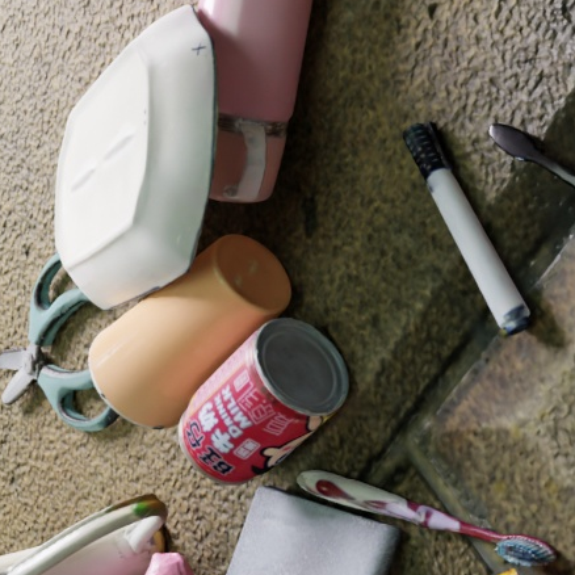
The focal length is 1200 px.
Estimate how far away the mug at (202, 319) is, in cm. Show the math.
Opposite edges: (110, 406), (268, 248)
Physical size across the line of sight ≈ 13.9 cm
Size in the image = √((268 - 110)² + (406 - 248)²) = 223 px
Distance = focal length · physical size / size in the image = 1200 · 13.9 / 223 = 74.8 cm
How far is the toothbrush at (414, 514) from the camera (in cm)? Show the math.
Opposite edges: (296, 478), (554, 561)
Physical size across the line of sight ≈ 15.3 cm
Size in the image = √((554 - 296)² + (561 - 478)²) = 271 px
Distance = focal length · physical size / size in the image = 1200 · 15.3 / 271 = 67.7 cm
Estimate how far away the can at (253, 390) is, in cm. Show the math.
Opposite edges: (195, 465), (330, 340)
Physical size across the line of sight ≈ 11.0 cm
Size in the image = √((330 - 195)² + (465 - 340)²) = 184 px
Distance = focal length · physical size / size in the image = 1200 · 11.0 / 184 = 71.7 cm
